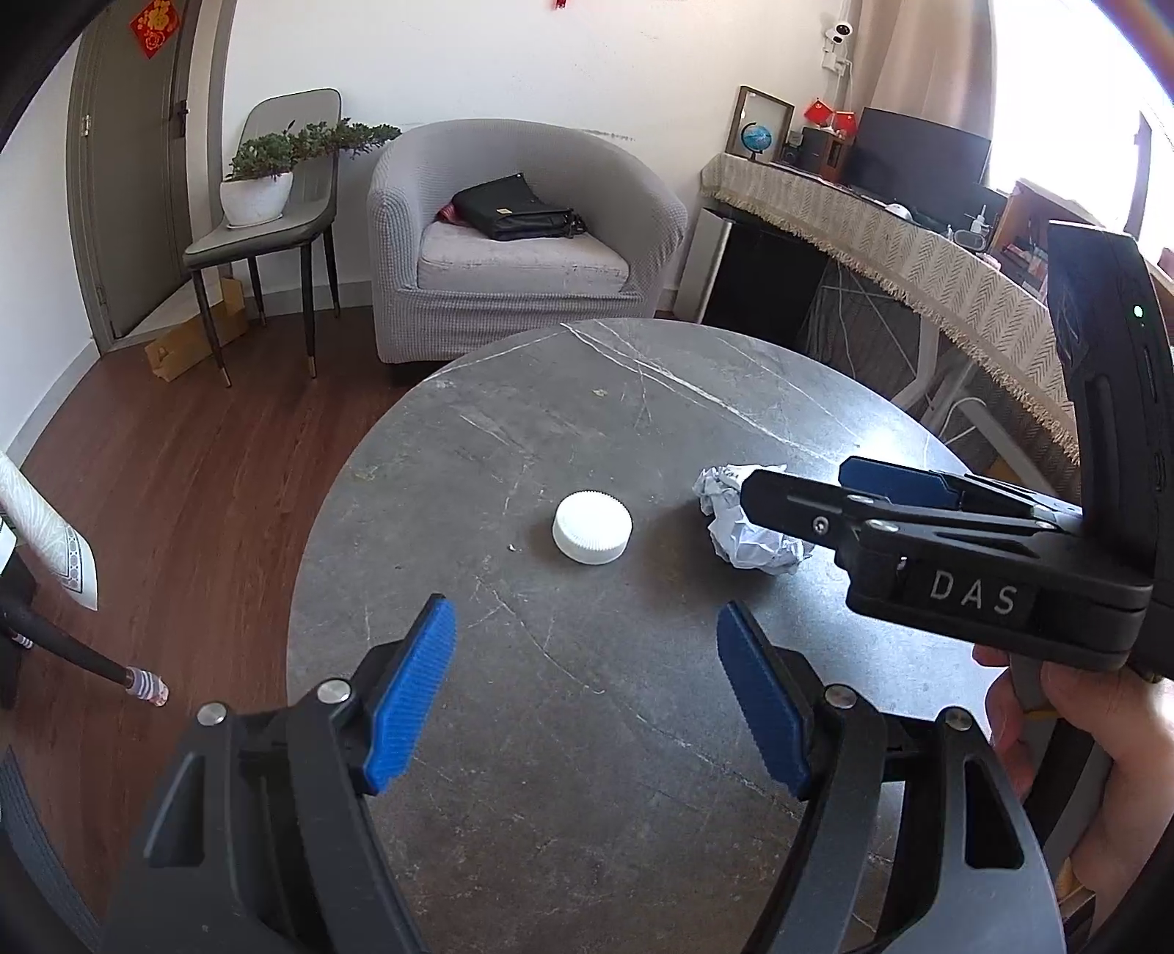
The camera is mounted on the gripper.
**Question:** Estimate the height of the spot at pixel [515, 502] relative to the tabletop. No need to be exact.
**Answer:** approximately 0 mm

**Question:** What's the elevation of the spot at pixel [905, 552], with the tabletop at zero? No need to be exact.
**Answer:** approximately 90 mm

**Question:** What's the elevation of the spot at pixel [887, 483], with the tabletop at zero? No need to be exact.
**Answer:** approximately 49 mm

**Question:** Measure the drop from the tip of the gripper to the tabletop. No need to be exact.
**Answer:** approximately 28 mm

